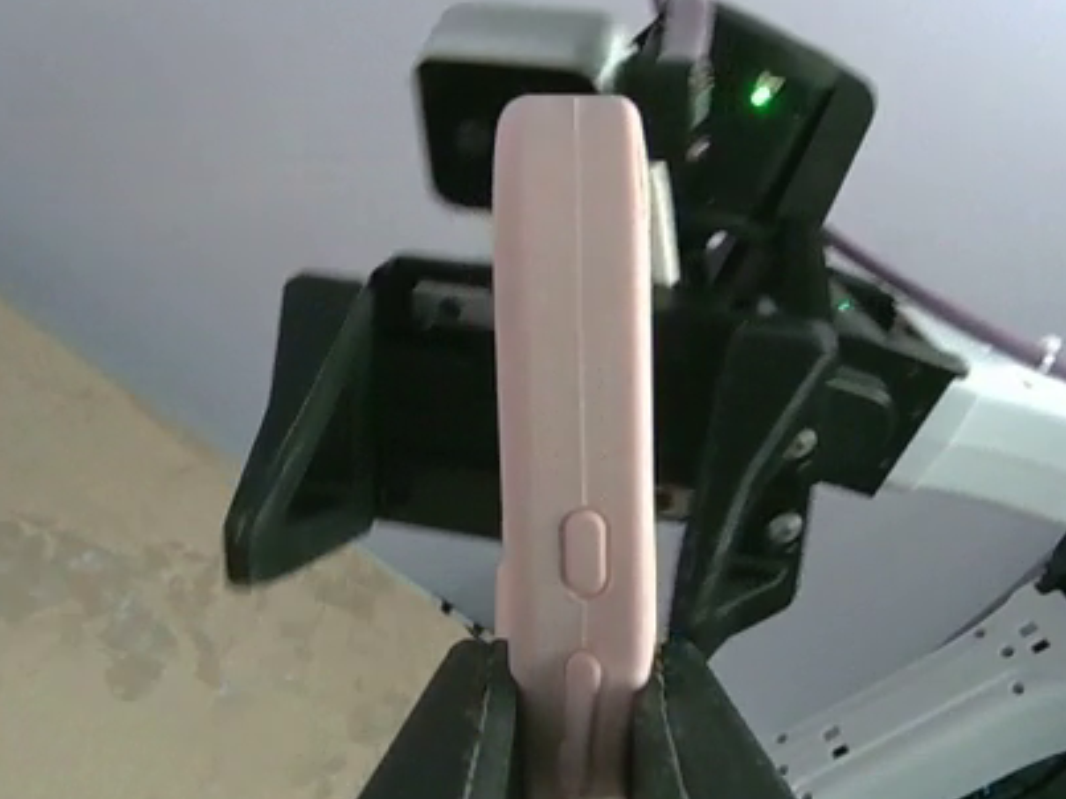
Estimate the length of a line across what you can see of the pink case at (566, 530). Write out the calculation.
True size ≈ 1.2 cm
Endpoints: (503, 531), (653, 529)
Apparent size = √((653 − 503)² + (531 − 529)²) = 150 px
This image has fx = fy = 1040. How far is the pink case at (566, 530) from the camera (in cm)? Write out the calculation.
Depth = focal length × true size / apparent size = 1040 × 1.2 / 150 = 8.3 cm
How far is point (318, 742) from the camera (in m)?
0.577
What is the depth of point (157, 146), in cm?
72.1
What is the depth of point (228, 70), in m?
0.703
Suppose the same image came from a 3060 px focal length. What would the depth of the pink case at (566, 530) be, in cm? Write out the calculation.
Depth = focal length × true size / apparent size = 3060 × 1.2 / 150 = 24.5 cm
